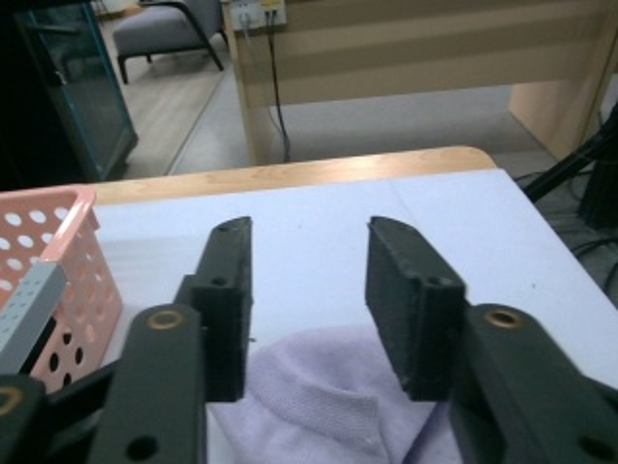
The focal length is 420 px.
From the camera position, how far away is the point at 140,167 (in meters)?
1.897

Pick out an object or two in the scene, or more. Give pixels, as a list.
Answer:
- cloth (323, 406)

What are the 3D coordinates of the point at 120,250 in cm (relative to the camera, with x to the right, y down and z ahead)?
(-14.3, 1.4, 30.8)

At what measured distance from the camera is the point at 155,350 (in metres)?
0.059

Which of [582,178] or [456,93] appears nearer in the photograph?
[582,178]

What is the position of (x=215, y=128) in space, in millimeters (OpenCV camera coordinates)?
(-493, -541, 2168)

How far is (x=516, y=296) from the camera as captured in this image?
0.789 feet

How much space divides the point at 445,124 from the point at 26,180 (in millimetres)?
1705

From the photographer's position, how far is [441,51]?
1.355 metres

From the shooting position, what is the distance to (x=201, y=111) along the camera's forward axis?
2.376 metres

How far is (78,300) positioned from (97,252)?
3.0cm

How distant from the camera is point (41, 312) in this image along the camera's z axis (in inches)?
6.07

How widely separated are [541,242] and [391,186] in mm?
113

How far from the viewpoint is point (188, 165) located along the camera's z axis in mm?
1865

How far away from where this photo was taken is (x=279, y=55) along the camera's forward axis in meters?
1.338

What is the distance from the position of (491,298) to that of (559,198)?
53.59 inches

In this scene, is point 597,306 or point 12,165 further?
point 12,165

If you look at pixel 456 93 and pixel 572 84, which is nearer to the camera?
pixel 572 84
